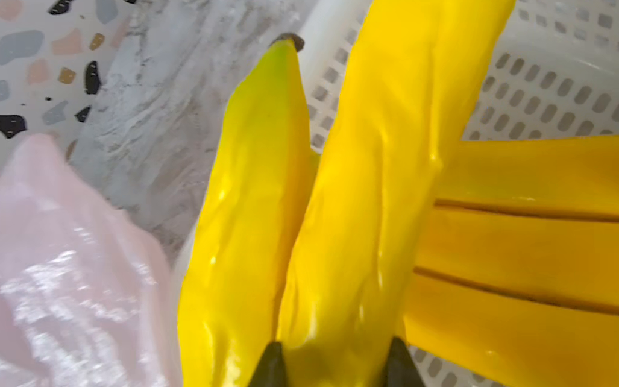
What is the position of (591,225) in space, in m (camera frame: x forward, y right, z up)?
(0.152, 0.109, -0.011)

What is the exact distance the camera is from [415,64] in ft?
0.261

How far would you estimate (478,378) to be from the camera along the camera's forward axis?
0.701 feet

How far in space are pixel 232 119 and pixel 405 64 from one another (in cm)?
4.4

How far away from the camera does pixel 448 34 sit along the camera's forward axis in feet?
0.254

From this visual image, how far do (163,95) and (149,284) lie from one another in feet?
0.897

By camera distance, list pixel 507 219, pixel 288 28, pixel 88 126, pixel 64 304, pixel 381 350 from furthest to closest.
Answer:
pixel 88 126 > pixel 288 28 > pixel 64 304 > pixel 507 219 > pixel 381 350

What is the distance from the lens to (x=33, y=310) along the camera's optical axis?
23.9 cm

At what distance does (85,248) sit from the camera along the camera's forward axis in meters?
0.236

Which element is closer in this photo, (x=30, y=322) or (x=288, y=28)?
(x=30, y=322)

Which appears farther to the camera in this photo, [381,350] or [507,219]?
[507,219]

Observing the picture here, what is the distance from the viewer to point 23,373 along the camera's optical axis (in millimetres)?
236

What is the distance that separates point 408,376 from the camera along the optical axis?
7.7cm

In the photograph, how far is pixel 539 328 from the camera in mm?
157

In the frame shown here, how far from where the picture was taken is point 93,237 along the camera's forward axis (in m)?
0.236

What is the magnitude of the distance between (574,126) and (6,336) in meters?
0.317

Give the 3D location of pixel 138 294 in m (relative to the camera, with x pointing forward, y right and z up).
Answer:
(0.228, -0.089, -0.047)

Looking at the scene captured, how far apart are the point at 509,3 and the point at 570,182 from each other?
106 mm

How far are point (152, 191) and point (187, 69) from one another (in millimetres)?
123

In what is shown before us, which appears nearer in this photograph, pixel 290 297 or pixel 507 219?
pixel 290 297

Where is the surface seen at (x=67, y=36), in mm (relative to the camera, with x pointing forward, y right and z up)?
(562, -335, 207)

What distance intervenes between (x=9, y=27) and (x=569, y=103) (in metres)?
0.628

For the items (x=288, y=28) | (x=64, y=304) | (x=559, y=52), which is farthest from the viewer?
(x=288, y=28)
